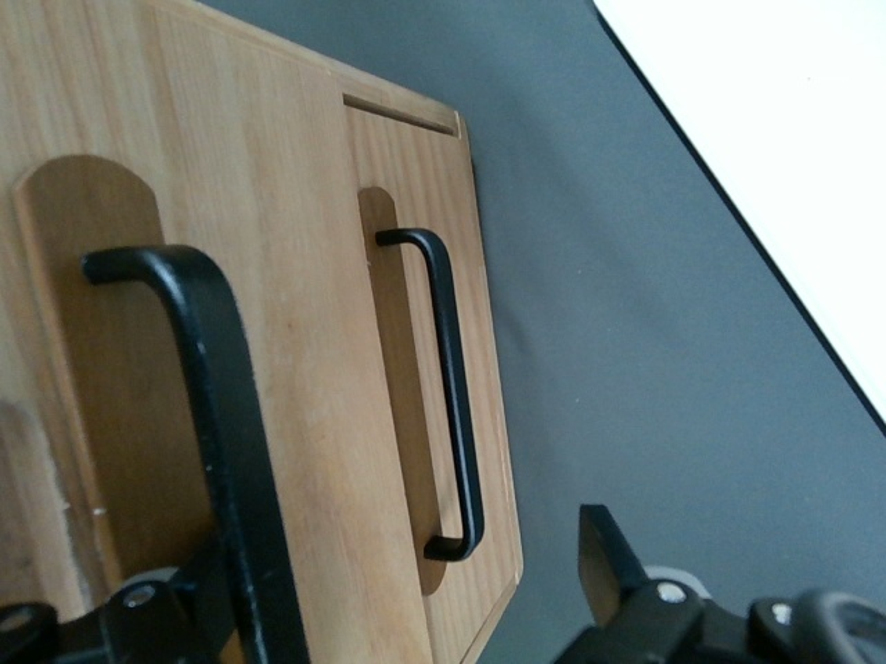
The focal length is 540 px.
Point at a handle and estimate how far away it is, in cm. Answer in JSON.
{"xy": [191, 289], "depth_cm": 10.6}
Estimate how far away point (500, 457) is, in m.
0.382
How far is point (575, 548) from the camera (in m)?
0.391
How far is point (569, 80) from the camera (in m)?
0.326
